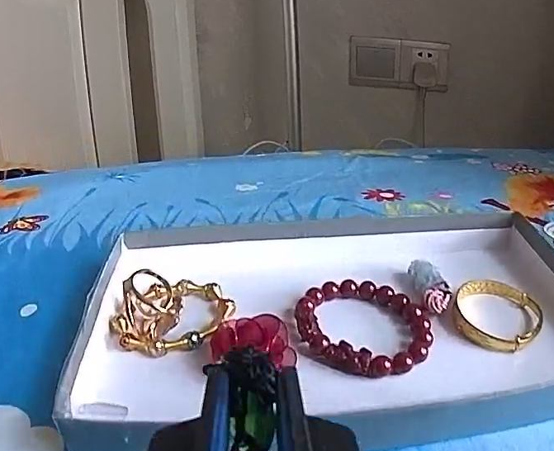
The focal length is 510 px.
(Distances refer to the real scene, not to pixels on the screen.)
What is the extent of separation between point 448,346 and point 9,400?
24.9 centimetres

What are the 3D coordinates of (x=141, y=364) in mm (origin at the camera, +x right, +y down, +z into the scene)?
(-74, 76, 265)

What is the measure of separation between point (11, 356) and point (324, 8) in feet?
2.488

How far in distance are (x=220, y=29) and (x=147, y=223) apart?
55.4 cm

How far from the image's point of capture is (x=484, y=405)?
0.668ft

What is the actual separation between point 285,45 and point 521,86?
44.2cm

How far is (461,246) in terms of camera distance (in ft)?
1.194

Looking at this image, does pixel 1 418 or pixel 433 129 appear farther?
pixel 433 129

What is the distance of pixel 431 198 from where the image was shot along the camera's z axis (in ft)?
1.528

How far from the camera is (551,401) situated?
20.9 cm

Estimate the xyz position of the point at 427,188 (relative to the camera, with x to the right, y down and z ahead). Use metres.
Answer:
(0.148, -0.037, 0.488)

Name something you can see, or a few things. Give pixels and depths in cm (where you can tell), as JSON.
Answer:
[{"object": "gold bangle", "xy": [497, 314]}, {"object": "shallow tray", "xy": [545, 246], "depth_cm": 32.1}]

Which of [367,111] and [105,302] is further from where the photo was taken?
[367,111]

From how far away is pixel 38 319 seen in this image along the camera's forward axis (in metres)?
0.307

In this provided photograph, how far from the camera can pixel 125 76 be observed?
862 millimetres

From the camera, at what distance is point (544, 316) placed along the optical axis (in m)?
0.291

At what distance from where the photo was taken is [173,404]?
240 millimetres

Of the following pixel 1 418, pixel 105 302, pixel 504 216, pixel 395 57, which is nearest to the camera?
pixel 1 418
